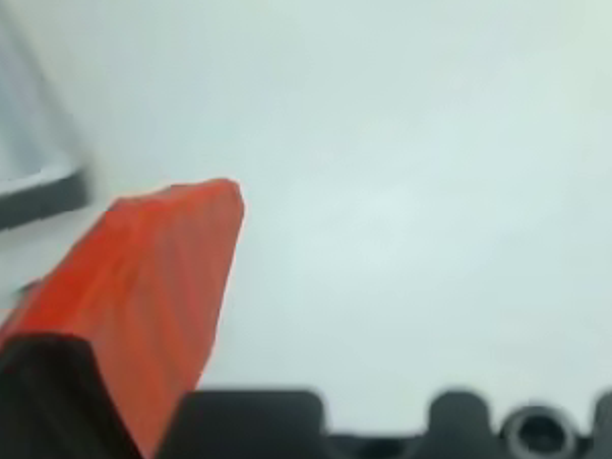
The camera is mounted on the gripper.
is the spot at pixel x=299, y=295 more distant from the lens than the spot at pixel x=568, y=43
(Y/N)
N
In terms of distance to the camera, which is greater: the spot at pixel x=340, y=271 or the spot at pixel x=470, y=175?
the spot at pixel x=470, y=175
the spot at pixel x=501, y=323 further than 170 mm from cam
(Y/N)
Y
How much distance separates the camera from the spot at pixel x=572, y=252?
295 mm
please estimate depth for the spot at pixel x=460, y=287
267 mm
